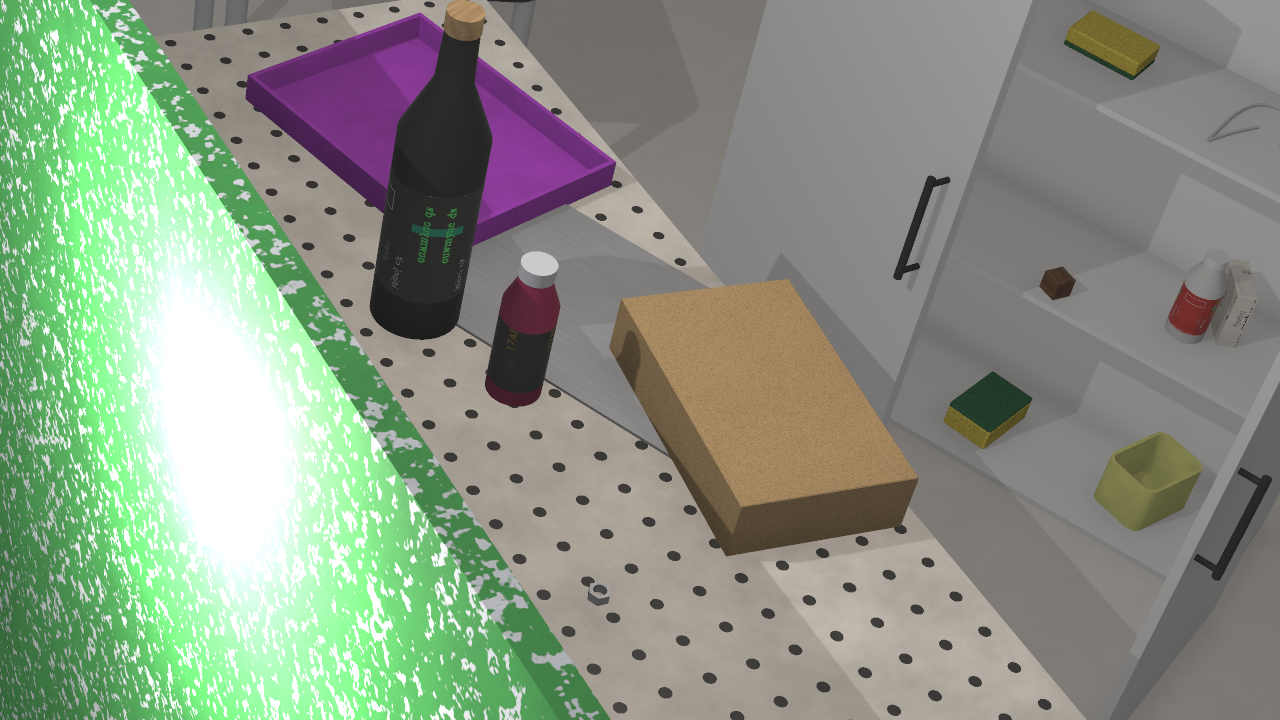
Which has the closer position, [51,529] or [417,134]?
[51,529]

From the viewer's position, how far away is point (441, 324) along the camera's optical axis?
1931 mm

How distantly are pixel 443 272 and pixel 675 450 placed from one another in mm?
237

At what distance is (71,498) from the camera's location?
1472 millimetres

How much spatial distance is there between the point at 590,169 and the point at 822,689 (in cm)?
59.5

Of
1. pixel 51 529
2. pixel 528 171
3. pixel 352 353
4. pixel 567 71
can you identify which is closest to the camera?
pixel 352 353

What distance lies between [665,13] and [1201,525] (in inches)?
67.42

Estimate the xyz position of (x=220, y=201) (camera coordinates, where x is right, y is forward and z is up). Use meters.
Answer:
(-0.205, 1.135, 0.077)

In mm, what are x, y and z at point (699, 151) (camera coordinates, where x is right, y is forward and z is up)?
(94, 3672, 329)

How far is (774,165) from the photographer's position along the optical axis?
3096mm

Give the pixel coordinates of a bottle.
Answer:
[524, 332]

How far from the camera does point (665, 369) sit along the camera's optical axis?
187.8 centimetres

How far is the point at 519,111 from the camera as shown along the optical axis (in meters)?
2.195

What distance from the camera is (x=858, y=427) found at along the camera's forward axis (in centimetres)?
187.1

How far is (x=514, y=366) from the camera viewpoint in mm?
1870

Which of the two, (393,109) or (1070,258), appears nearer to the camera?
(393,109)

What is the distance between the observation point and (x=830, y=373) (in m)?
1.915

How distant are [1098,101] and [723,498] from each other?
1.228 meters
